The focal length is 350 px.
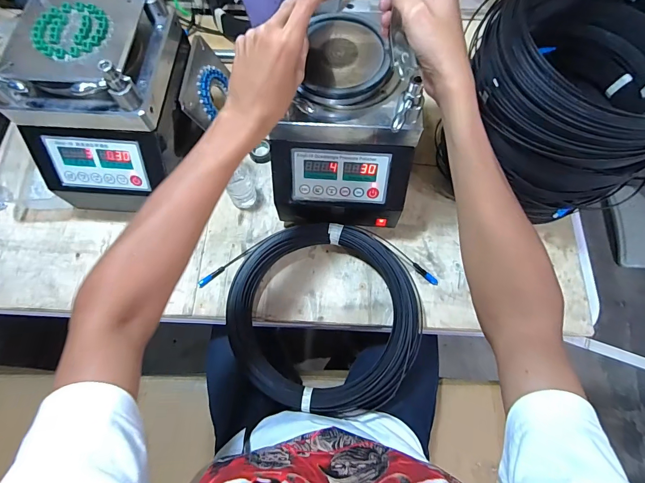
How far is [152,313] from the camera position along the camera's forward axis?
0.344m

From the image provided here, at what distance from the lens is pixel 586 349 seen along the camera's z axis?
4.306ft

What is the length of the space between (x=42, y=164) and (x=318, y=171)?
458mm

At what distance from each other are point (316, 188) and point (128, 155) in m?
0.306

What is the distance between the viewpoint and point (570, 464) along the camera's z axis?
234 millimetres

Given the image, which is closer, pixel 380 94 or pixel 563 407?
pixel 563 407

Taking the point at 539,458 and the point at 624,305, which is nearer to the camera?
the point at 539,458

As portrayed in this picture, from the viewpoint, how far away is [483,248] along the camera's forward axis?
1.150 ft

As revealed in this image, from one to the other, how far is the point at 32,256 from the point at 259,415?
1.738 ft

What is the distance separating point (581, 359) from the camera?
133.4 centimetres

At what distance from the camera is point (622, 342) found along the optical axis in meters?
1.392

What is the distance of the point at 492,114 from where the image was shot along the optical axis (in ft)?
1.667

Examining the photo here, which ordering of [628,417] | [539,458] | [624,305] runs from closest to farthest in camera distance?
1. [539,458]
2. [628,417]
3. [624,305]

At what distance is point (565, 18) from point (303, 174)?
1.683ft

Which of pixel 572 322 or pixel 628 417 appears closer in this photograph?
pixel 572 322

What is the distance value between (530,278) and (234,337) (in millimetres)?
433

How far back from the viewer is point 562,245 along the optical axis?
2.188ft

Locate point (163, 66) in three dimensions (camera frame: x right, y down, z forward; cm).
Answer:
(-25.1, -27.6, 54.7)

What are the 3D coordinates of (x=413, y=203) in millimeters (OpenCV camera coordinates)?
(181, -76, 693)

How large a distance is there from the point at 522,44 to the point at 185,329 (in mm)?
1373

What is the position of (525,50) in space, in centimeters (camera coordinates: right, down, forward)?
(26.3, -24.8, 44.9)

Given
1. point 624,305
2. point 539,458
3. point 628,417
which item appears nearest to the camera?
point 539,458

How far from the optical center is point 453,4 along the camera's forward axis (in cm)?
32.7
